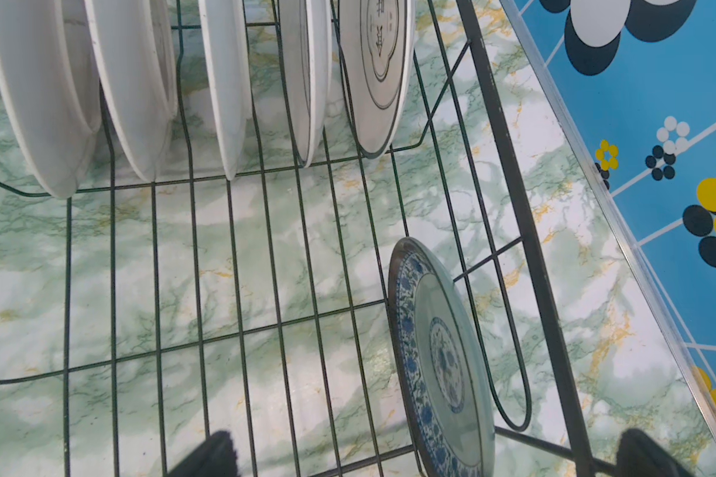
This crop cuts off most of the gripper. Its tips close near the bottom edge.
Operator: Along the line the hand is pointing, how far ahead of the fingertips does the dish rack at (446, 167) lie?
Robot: roughly 29.5 centimetres
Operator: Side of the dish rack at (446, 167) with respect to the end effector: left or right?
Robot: right
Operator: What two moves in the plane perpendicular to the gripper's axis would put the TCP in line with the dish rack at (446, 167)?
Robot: 2.7 centimetres to the right, then 2.9 centimetres down
